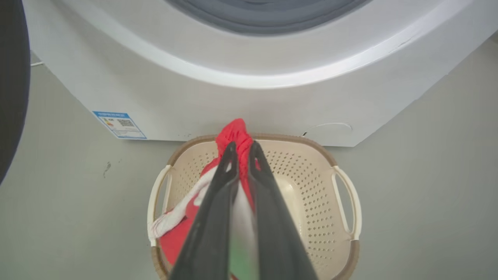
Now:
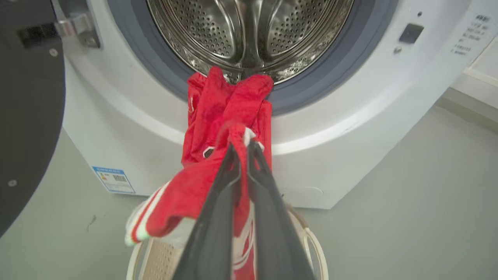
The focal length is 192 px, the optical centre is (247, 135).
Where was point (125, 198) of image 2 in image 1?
[136, 144]
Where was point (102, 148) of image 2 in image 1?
[97, 87]
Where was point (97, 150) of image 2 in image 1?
[92, 91]
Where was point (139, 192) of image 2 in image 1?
[150, 137]
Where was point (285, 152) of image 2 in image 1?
[317, 80]
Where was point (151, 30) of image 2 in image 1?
out of view
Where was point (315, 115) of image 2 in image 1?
[362, 25]
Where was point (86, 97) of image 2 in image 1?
[58, 15]
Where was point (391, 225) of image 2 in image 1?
[417, 162]
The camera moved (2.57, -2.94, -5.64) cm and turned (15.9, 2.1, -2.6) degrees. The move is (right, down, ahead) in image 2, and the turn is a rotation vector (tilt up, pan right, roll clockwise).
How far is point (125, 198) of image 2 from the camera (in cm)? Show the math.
In image 1: (136, 144)
Lens distortion: small
Without the rotation = (136, 144) rotated by (-15.9, -2.1, 2.6) degrees = (119, 195)
Parallax in x = 119 - 125 = -6 px, too small to triangulate
Depth ≈ 50.9 cm
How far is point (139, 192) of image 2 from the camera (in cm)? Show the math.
In image 1: (150, 137)
Lens distortion: small
Without the rotation = (150, 137) rotated by (-15.9, -2.1, 2.6) degrees = (136, 187)
Parallax in y = 187 - 192 = -5 px, too small to triangulate
Depth ≈ 49.4 cm
